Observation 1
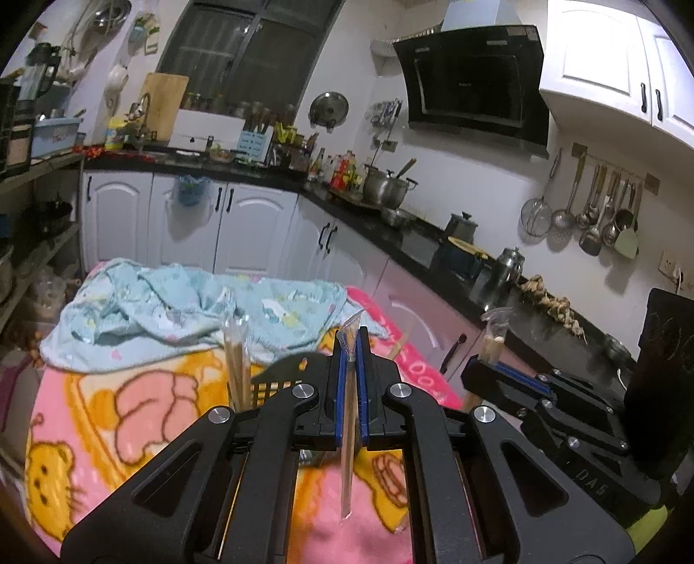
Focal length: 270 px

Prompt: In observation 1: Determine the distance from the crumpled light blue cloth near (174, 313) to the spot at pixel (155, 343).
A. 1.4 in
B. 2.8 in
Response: B

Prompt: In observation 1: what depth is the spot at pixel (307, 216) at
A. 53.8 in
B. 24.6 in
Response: A

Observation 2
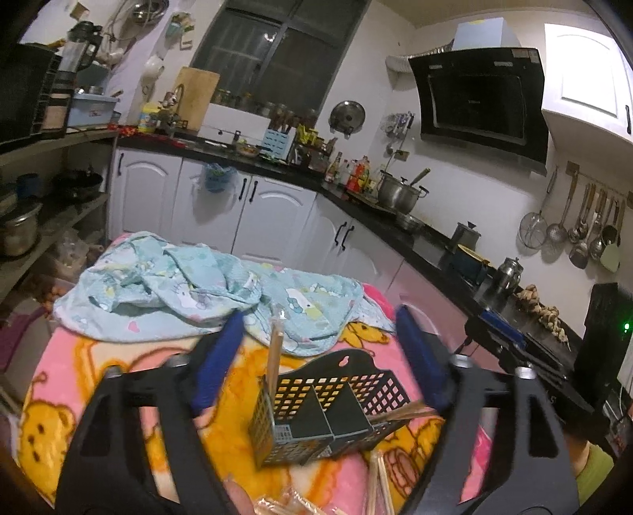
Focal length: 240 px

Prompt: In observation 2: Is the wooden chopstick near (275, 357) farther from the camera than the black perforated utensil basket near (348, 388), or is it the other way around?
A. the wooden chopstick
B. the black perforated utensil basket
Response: B

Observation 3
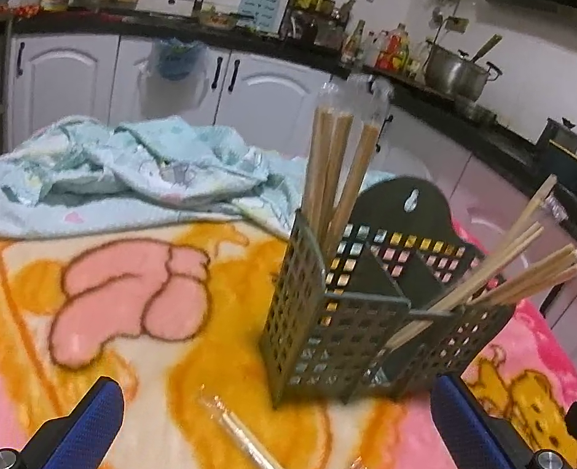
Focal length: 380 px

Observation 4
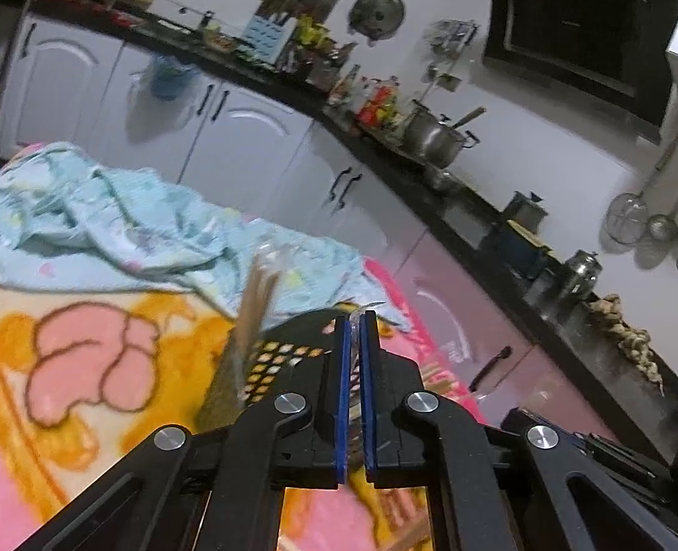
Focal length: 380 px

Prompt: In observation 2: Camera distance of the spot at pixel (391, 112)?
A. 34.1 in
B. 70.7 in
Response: B

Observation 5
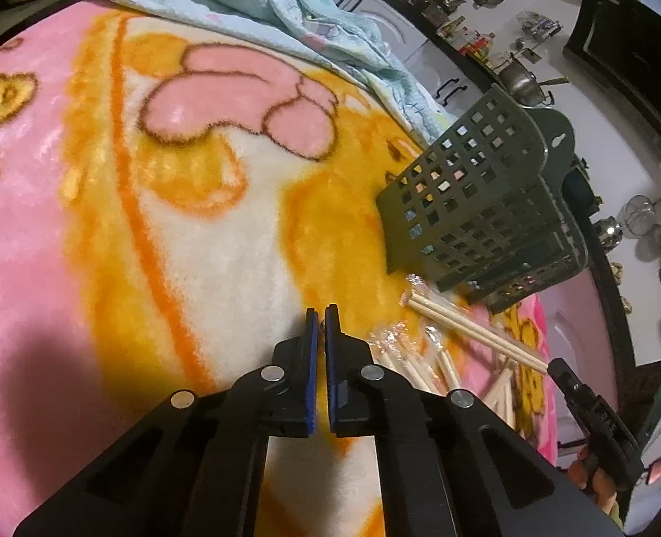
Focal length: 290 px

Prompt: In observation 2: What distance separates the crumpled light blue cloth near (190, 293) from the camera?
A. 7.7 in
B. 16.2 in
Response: B

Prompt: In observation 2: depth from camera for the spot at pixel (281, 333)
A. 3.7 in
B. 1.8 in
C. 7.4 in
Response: C

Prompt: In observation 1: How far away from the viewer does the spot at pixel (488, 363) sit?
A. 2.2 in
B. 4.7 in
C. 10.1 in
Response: B

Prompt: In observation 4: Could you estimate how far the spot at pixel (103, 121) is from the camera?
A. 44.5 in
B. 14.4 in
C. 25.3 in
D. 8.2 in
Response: A

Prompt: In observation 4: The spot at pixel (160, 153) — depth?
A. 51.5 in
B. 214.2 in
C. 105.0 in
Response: A

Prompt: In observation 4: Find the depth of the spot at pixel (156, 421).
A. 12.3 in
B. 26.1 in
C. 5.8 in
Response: A

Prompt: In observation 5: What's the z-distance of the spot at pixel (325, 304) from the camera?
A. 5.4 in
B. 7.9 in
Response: A

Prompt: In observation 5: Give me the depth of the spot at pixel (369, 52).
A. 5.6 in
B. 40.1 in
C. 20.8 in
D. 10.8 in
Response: D

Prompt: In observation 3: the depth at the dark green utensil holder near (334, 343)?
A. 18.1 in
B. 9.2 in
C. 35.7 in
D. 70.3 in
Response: B

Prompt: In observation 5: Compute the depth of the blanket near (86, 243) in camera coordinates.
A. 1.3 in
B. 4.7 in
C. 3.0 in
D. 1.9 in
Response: C

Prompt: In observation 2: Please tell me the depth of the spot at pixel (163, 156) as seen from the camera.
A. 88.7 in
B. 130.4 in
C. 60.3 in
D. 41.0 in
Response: D

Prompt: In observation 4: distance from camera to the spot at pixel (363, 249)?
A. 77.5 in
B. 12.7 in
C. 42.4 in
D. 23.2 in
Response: C

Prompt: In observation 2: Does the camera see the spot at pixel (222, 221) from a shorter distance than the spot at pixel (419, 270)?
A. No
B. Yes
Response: A

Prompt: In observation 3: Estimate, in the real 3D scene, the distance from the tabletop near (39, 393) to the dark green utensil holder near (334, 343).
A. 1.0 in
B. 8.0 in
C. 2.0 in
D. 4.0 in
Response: B

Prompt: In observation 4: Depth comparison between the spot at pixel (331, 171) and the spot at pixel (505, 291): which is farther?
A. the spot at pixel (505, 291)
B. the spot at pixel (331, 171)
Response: B

